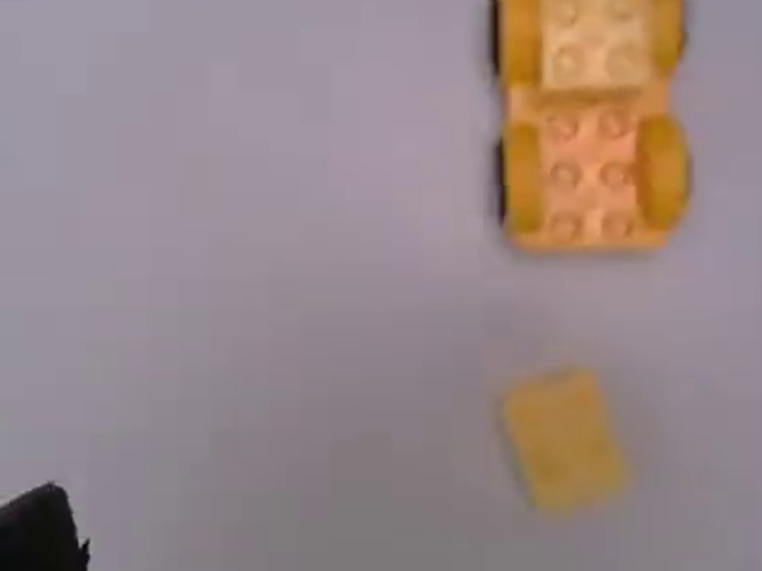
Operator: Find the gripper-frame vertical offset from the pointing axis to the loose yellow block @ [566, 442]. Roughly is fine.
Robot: 4 in down
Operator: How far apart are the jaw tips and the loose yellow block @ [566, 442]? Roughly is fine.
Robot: 6 in
